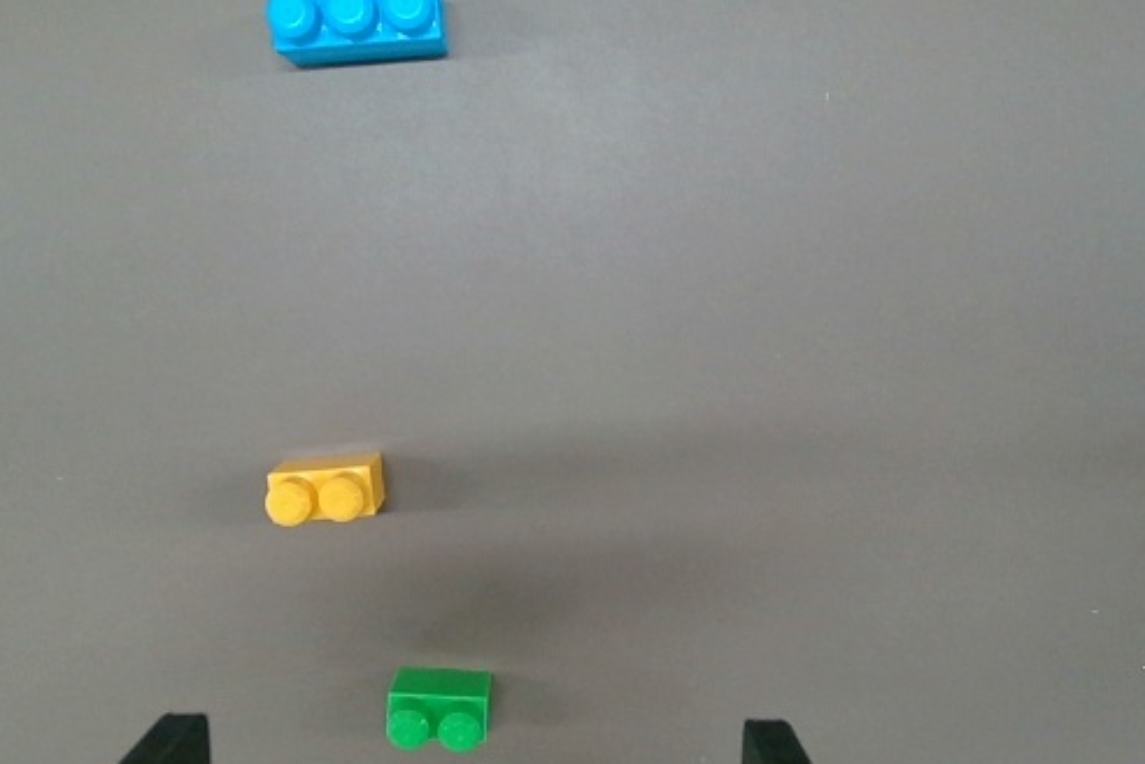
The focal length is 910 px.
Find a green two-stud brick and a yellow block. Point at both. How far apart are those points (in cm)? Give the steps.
Green two-stud brick: at (438, 709), depth: about 56.5 cm
Yellow block: at (329, 490), depth: about 53.5 cm
Gap across the image: about 15.3 cm
Depth gap = 56.5 - 53.5 = 3.0 cm
Total distance = sqrt(gap across the image^2 + depth gap^2) = sqrt(15.3^2 + 3.0^2) = 15.6 cm
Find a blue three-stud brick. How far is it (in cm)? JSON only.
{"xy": [354, 15], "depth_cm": 49.6}
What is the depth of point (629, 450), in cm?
57.8
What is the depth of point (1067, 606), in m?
0.596
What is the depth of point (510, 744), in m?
0.612
